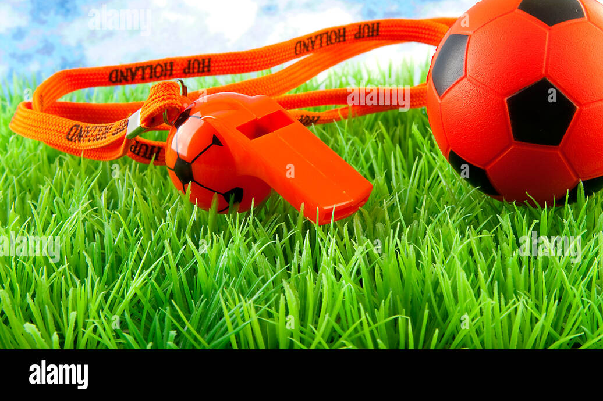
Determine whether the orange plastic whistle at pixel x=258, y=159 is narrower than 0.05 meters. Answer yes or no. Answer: yes
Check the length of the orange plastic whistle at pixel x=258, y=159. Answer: It comes to about 6.0 centimeters.
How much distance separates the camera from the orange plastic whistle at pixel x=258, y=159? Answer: About 23.9 centimeters from the camera.
